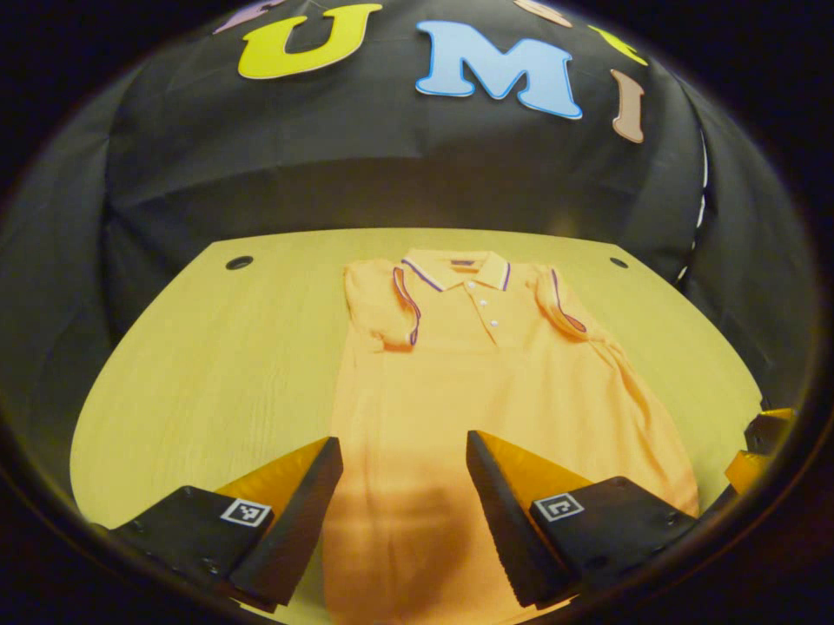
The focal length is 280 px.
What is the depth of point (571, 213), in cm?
57.5
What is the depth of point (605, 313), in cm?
35.8
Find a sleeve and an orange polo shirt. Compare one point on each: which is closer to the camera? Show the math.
Sleeve: pixel (384, 309), depth: about 33.1 cm
Orange polo shirt: pixel (480, 352), depth: about 28.6 cm
Compare the depths: 28.6 < 33.1
Answer: orange polo shirt
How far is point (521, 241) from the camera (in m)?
0.567
